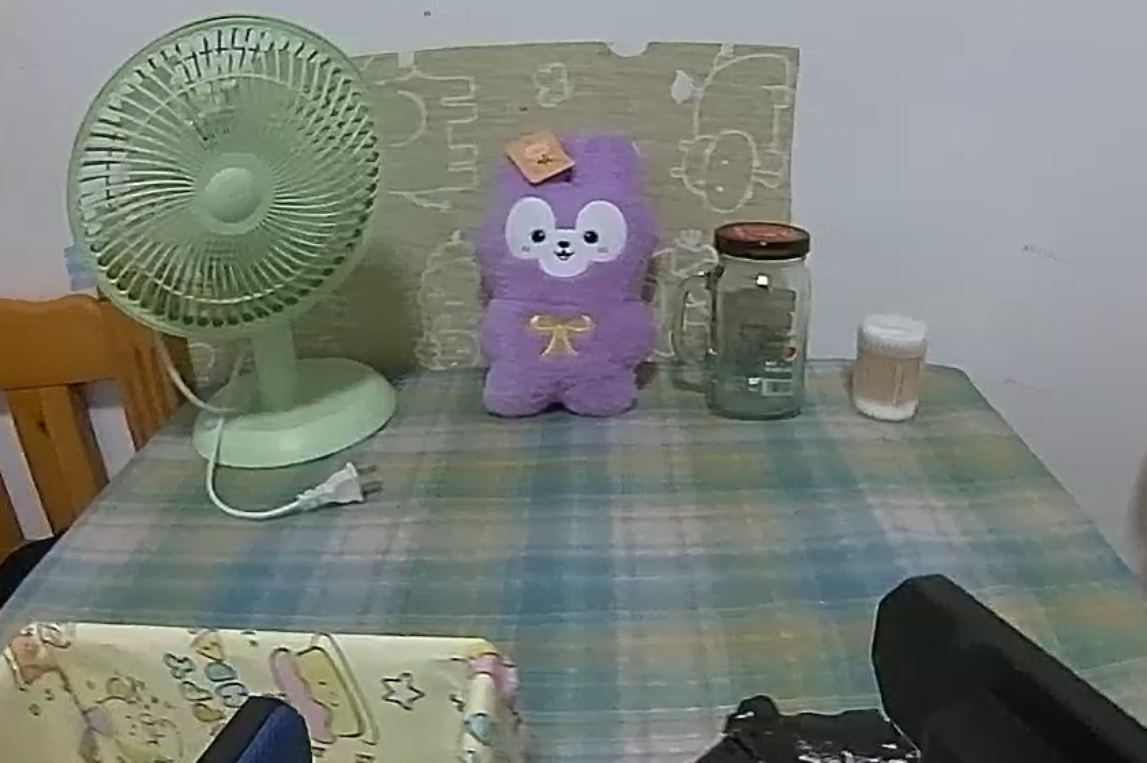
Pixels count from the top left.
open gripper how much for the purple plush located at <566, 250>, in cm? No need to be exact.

Around 12 cm

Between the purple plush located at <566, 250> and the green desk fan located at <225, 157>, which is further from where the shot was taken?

The purple plush

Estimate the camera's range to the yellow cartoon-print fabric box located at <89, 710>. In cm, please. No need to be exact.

Around 27 cm

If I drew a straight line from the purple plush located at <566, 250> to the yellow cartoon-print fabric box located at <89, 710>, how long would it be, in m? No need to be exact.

Around 0.45 m

